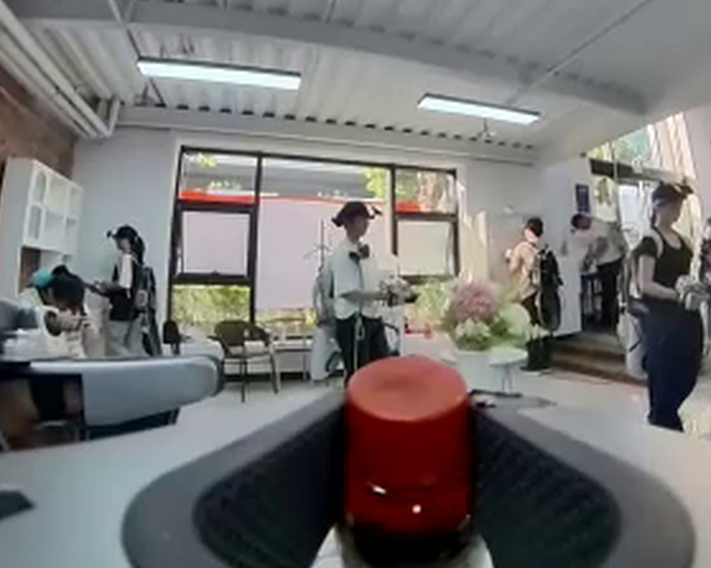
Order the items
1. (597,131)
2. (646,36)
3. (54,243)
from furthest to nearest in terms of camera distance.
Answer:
(597,131) > (54,243) > (646,36)

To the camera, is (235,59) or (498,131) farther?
(498,131)

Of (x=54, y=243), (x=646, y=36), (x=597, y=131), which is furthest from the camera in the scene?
(x=597, y=131)

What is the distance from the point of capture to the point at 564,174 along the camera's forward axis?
5.06m

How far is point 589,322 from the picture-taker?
5.03 m

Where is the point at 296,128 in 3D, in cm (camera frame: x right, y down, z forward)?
(-72.3, -179.8, 427.1)

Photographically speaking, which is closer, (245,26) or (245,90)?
(245,26)

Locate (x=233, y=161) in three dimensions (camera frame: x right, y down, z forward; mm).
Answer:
(-1503, -1424, 4423)

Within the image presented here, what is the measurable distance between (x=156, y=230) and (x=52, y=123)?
157.0 centimetres

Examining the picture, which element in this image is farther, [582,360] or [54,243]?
[582,360]

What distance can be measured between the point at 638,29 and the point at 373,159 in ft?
11.00

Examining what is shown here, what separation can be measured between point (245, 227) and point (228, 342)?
4.914 ft

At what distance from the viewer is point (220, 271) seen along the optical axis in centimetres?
452.7

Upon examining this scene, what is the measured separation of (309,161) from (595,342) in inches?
161.12

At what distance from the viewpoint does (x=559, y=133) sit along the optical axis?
4.40 meters

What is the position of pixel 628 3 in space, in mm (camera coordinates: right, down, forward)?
(1914, -1903, 1825)

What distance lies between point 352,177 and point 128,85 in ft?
9.14

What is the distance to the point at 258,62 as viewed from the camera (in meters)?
3.00

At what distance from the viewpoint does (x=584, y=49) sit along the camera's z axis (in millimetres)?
2307

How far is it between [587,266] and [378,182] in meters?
3.22

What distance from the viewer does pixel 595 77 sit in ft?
9.53

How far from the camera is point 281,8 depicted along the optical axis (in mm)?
2264

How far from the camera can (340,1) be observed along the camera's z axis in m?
2.18
